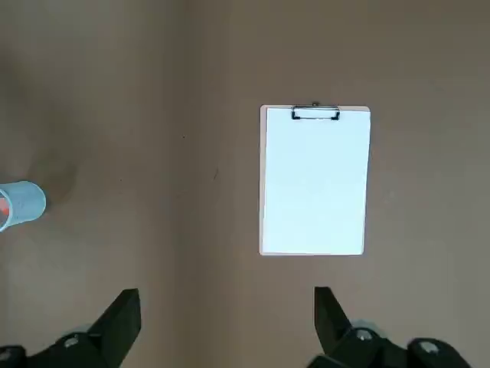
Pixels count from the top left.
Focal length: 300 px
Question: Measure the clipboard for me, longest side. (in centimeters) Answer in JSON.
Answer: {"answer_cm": 31.4}

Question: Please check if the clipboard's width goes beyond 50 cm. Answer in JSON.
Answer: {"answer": false}

